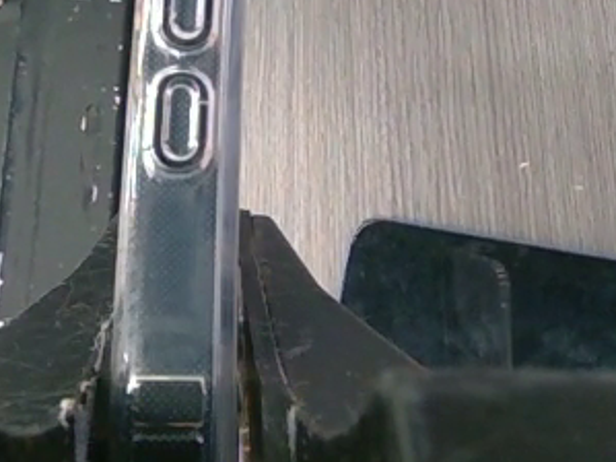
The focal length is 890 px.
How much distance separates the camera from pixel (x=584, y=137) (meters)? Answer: Somewhere near 0.378 meters.
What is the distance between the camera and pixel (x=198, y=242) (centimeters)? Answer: Maybe 8.4 centimeters.
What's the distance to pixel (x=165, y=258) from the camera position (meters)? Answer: 0.083 meters.
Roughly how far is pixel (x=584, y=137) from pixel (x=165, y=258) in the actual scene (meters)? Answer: About 0.324 meters, straight-line.
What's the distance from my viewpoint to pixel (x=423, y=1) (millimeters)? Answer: I'd say 409 millimeters.
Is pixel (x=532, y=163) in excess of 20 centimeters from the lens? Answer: Yes
